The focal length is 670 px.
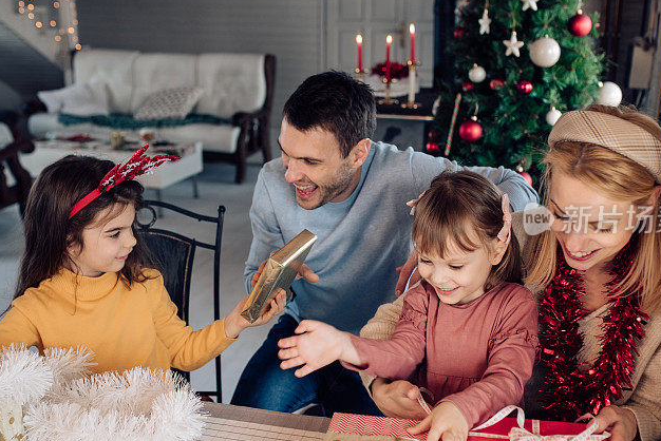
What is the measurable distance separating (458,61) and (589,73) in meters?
0.59

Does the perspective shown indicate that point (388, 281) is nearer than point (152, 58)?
Yes

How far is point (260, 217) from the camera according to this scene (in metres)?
2.06

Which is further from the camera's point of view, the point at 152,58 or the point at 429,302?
the point at 152,58

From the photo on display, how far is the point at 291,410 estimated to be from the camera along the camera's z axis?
6.11ft

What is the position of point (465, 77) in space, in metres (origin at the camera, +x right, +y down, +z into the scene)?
(0.65, -0.69, 3.23)

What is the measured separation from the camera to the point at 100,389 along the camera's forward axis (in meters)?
1.24

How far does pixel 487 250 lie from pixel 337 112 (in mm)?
660

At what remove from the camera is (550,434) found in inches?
42.3

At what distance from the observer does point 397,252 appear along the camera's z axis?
2026 millimetres

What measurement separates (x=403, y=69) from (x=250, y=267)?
8.33 feet

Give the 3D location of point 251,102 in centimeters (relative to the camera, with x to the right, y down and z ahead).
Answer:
(-77, -116, 661)

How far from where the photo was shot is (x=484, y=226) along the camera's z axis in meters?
1.30

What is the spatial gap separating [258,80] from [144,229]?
4829 mm

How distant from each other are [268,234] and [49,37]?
6.29 m

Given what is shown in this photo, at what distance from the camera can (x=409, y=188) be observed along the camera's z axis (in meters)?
2.00

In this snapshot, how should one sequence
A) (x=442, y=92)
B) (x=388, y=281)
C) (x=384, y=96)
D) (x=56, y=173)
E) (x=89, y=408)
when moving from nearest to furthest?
(x=89, y=408) → (x=56, y=173) → (x=388, y=281) → (x=442, y=92) → (x=384, y=96)

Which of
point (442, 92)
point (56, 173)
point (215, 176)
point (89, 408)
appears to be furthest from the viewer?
point (215, 176)

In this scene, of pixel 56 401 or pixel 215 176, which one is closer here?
pixel 56 401

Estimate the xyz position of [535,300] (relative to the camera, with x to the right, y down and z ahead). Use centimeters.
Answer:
(44, 17, 144)

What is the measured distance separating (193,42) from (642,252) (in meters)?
7.19

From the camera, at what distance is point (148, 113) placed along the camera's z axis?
6391mm

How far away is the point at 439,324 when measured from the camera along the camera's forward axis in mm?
1366
